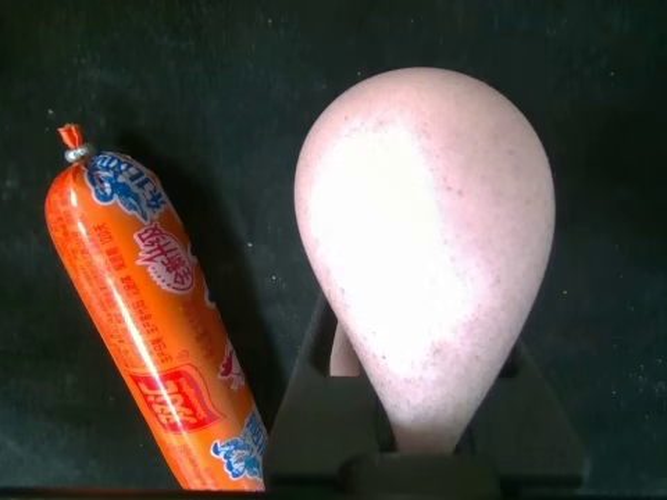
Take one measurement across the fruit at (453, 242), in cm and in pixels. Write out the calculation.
Actual size ≈ 4.4 cm
Edge pixels: (329, 301), (553, 196)
Size in the image = √((553 − 329)² + (301 − 196)²) = 247 px
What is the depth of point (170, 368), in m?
0.111
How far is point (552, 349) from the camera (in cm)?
13.5
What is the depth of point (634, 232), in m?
0.117
